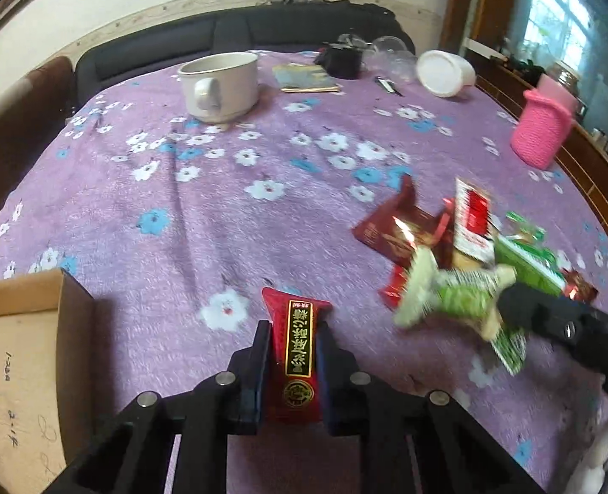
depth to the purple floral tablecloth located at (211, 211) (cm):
16.7
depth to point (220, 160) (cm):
19.9
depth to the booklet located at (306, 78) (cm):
32.1
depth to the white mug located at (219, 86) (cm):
20.0
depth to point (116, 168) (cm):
19.6
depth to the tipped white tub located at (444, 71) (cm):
31.1
